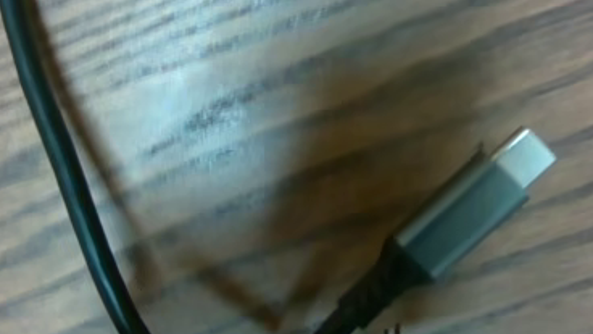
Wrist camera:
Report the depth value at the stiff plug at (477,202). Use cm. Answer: Somewhere near 8.4 centimetres.
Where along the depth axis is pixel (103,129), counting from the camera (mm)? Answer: About 103 millimetres from the camera.
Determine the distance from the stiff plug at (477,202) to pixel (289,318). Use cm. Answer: ~4.7 centimetres
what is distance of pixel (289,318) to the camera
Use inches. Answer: Roughly 4.3 inches from the viewpoint.
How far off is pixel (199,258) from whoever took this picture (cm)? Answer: About 10.7 centimetres.
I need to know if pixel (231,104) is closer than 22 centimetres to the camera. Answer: Yes.
